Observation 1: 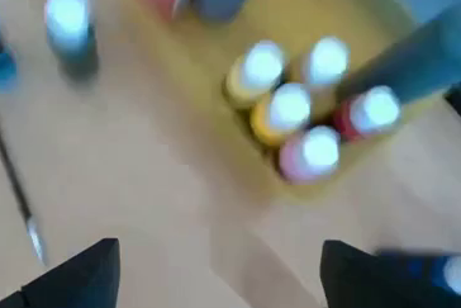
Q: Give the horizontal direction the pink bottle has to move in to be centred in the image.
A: left
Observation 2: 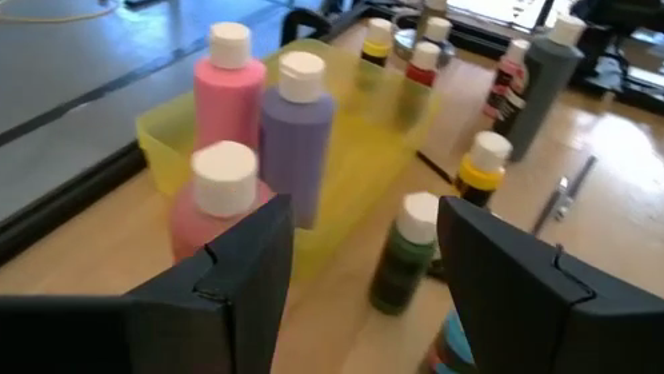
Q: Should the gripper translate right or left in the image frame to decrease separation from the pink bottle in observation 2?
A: left
